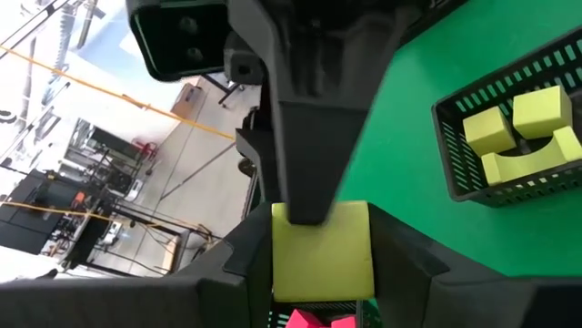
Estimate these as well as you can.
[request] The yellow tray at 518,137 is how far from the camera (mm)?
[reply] 260
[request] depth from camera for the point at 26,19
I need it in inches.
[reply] 130.2
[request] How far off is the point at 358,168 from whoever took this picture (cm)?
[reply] 41.9
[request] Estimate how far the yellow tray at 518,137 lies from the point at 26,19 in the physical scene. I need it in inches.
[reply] 186.0
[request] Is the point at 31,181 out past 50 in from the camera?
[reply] yes
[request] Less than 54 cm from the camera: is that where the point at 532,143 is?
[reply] yes
